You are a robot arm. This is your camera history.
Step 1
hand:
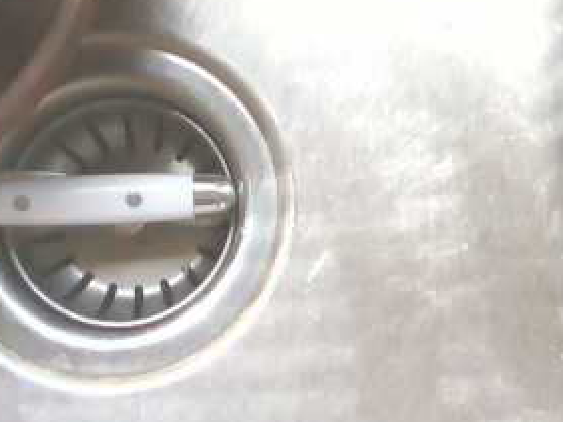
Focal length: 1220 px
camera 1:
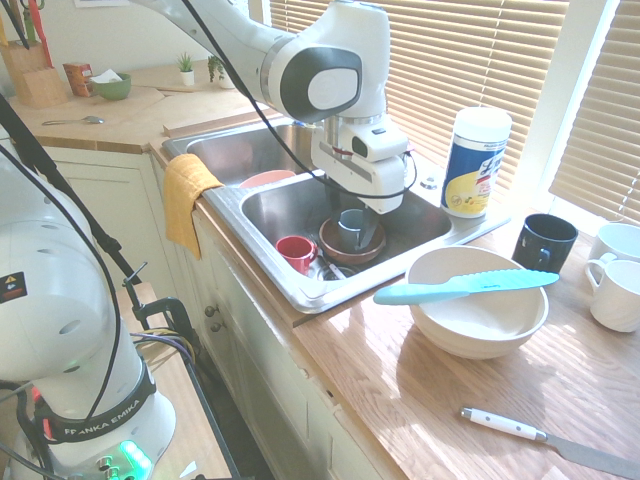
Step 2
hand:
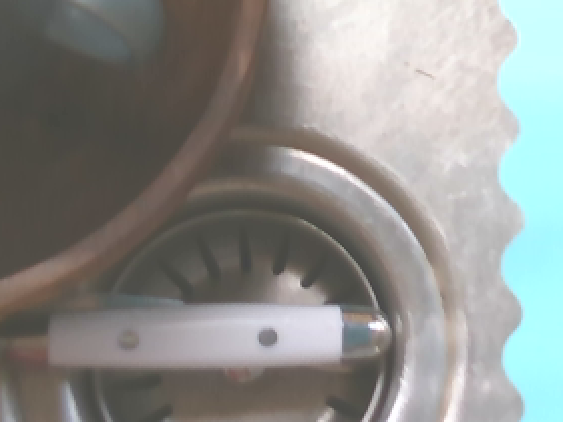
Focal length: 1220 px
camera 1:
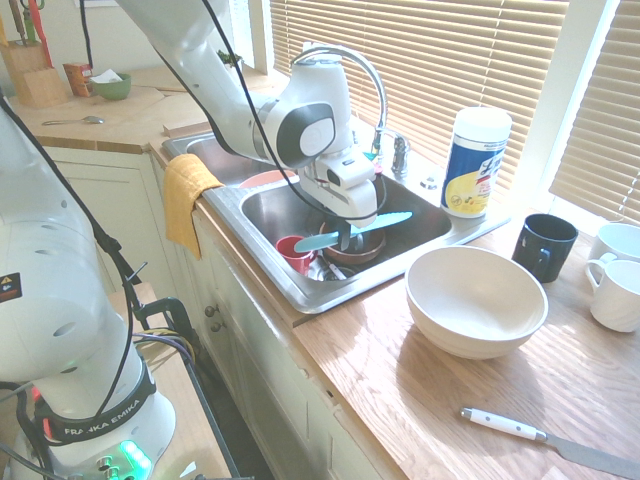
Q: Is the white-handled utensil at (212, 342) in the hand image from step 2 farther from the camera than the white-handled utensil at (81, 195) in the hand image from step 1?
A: no
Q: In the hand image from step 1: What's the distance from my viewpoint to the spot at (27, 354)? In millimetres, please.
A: 415
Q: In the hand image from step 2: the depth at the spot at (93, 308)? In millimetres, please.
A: 317
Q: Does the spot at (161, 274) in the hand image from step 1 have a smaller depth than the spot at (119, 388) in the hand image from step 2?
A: no
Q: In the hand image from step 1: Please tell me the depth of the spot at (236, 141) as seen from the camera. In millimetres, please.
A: 410
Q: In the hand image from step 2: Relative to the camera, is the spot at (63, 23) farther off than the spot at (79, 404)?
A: no
